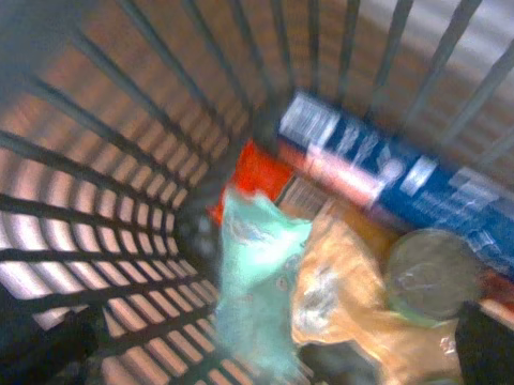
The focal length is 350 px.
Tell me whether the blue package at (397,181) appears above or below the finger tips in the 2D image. Above
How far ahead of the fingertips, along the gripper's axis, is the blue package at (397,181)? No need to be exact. 20 centimetres
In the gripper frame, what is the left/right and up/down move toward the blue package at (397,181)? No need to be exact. 10 centimetres right, 4 centimetres down
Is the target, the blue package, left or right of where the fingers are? Right
